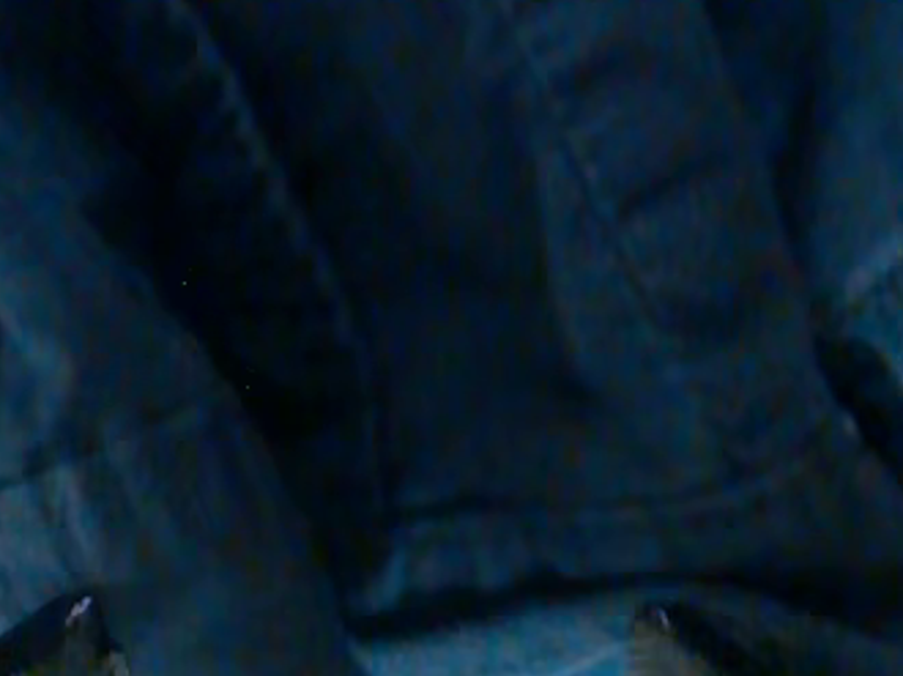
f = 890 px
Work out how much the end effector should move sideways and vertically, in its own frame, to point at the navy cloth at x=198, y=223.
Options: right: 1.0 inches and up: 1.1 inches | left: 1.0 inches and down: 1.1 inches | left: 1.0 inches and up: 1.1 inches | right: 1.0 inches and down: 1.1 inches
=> left: 1.0 inches and up: 1.1 inches
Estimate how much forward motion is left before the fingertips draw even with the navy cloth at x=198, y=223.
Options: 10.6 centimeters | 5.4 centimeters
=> 5.4 centimeters
